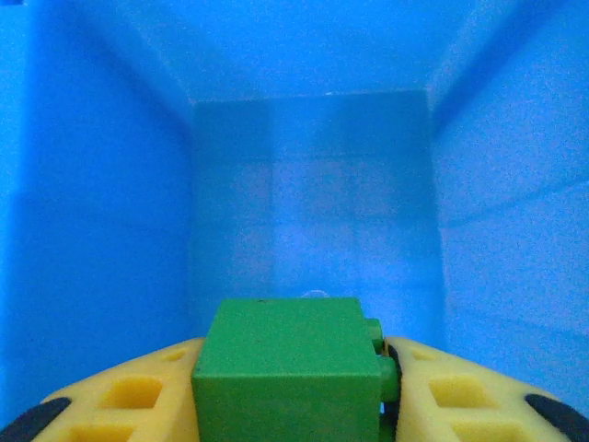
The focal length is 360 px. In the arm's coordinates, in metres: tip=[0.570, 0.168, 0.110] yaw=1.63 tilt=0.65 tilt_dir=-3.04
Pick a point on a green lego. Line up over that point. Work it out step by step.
Green lego: pixel (290, 369)
Where the gripper would land: (296, 358)
Gap right in the image ≈ -0.001 m
Gap up in the image ≈ 0.001 m
Image right, in the arm's axes = (cos(yaw), sin(yaw)) = (cos(1.63), sin(1.63)) = (-0.059, 0.998)
Image up, in the arm's axes = (-sin(yaw), cos(yaw)) = (-0.998, -0.059)
Move = gap right * image right + gap up * image up = -0.001 * (-0.059, 0.998) + 0.001 * (-0.998, -0.059) = (-0.001, -0.001) m
Goal = tip + move = (0.570, 0.168) + (-0.001, -0.001) = (0.569, 0.167) m
Length of the move = sqrt((-0.001)^2 + (-0.001)^2) = 0.001 m
Already lined up (within 0.02 m)? 0.001 < 0.02, so yes
